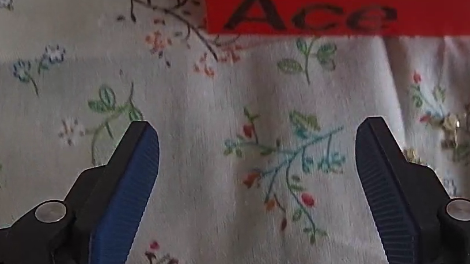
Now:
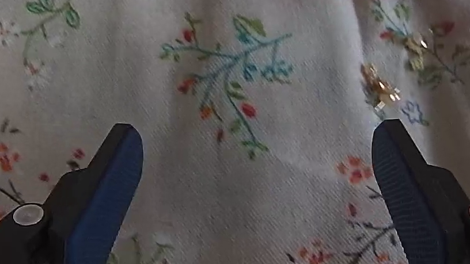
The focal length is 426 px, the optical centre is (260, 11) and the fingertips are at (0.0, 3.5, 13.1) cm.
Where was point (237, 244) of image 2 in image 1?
out of view
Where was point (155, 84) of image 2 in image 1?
[220, 178]
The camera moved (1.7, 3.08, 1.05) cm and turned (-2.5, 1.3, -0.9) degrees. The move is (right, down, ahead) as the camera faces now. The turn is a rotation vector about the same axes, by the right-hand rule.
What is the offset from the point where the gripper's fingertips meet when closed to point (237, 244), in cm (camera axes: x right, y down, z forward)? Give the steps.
In image 1: out of view, so can't triangulate
Depth ≈ 11.6 cm
Right of the camera ≈ -0.7 cm
Down from the camera ≈ 7.1 cm
Offset = (right, down, depth) − fingertips = (-0.7, 7.1, 11.6) − (0.0, 3.5, 13.1) = (-0.7, 3.6, -1.5) cm
Between the fingers? no
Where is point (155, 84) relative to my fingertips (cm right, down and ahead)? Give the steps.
In image 1: (220, 178)
Lens distortion: too large to triangulate
Depth ≈ 13.9 cm
Right of the camera ≈ -3.6 cm
Down from the camera ≈ 2.5 cm
Offset = (right, down, depth) − fingertips = (-3.6, 2.5, 13.9) − (0.0, 3.5, 13.1) = (-3.6, -1.0, 0.8) cm
Between the fingers? maybe
